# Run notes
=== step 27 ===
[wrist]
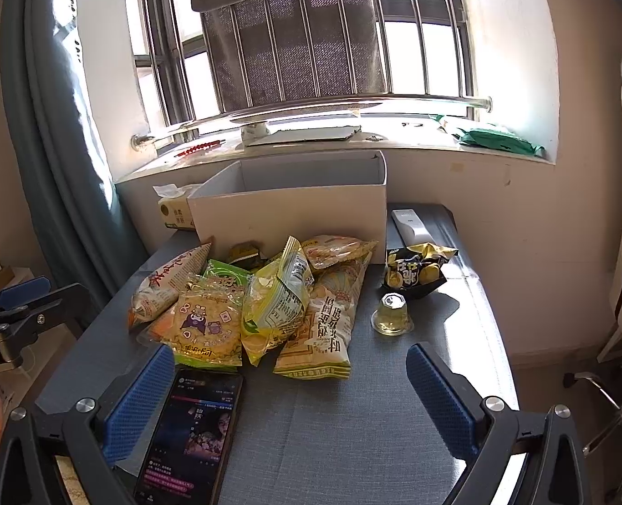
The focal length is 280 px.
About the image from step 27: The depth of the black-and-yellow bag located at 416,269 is 12.1 inches.
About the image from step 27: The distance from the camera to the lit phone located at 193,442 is 7.4 inches.
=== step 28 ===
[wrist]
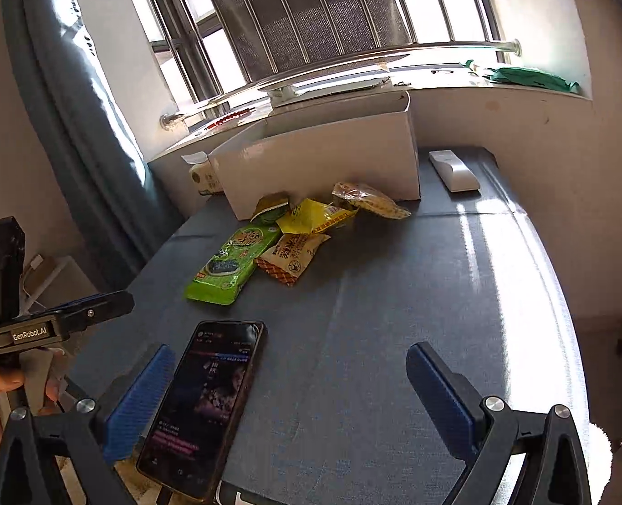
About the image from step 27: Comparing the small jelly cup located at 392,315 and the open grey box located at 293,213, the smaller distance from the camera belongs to the small jelly cup.
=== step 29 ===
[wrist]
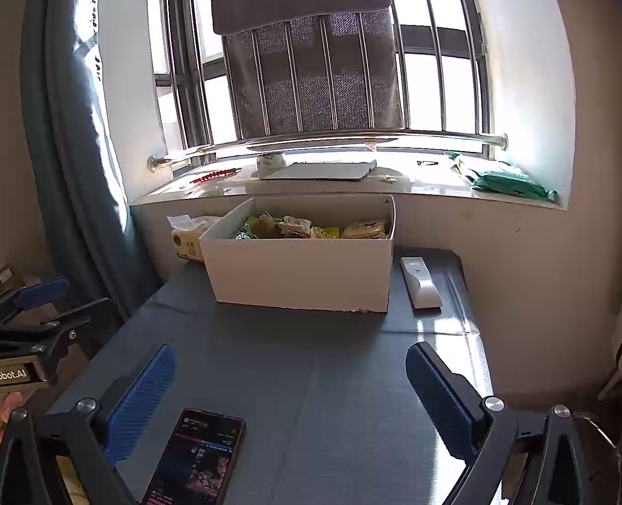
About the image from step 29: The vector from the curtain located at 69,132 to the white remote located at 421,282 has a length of 34.4 inches.
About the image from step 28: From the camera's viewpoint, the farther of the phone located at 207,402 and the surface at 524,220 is the surface at 524,220.
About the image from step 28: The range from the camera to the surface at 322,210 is 11.9 inches.
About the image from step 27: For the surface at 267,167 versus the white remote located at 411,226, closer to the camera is the white remote located at 411,226.
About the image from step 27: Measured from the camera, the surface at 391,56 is 29.6 inches away.
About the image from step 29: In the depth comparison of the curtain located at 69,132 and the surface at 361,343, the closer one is the surface at 361,343.
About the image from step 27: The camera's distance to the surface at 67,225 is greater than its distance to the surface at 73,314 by 17.9 inches.
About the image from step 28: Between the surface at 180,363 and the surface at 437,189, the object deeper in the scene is the surface at 437,189.
